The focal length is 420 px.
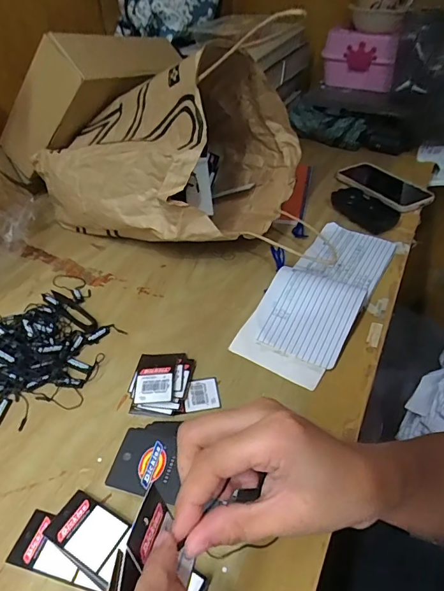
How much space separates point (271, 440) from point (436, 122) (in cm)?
84.7

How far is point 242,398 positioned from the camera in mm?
403

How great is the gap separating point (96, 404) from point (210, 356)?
0.404ft

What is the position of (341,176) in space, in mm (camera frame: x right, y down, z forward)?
(212, -212, 737)

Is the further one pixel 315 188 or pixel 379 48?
pixel 379 48

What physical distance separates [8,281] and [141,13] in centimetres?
51.6

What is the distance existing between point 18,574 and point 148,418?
0.473 feet

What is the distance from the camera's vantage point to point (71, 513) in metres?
0.314

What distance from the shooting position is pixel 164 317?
1.608 ft

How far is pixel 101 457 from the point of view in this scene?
0.360m

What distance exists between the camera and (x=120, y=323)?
0.479 meters

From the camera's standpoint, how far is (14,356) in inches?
16.80

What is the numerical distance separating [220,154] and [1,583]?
61.6cm

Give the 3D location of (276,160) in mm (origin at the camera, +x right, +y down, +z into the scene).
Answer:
(80, -200, 612)

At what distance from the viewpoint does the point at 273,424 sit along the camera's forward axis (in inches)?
7.59

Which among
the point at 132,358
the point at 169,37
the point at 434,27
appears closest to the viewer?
the point at 132,358

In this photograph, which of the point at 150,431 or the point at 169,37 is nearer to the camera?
the point at 150,431

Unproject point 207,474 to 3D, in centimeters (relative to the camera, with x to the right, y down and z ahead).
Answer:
(-0.6, 8.1, 18.7)

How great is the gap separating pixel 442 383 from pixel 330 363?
1.479ft

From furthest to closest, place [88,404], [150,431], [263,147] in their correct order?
[263,147] > [88,404] > [150,431]

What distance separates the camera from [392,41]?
83.3 centimetres

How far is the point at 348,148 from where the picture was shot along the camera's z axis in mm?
855

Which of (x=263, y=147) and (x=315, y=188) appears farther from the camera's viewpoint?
(x=315, y=188)
